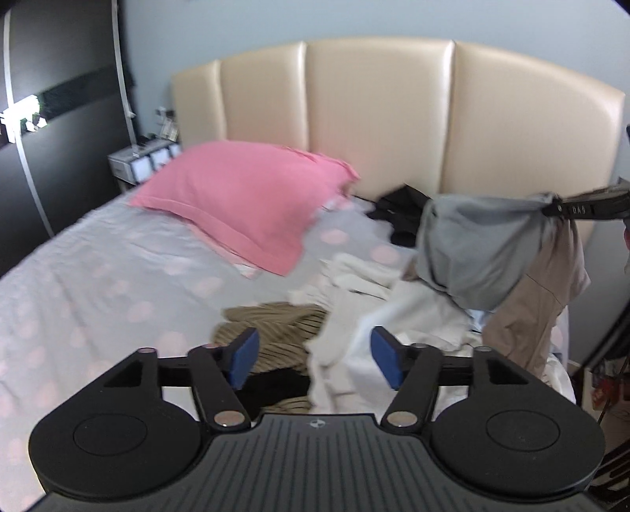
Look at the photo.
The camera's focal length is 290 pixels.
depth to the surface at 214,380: 7.8 cm
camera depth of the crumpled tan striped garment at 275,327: 46.3 cm
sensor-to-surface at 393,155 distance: 78.7 cm
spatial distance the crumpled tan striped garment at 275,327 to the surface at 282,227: 32.9 cm
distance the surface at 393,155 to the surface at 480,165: 25.0 cm
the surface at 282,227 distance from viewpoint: 72.9 cm
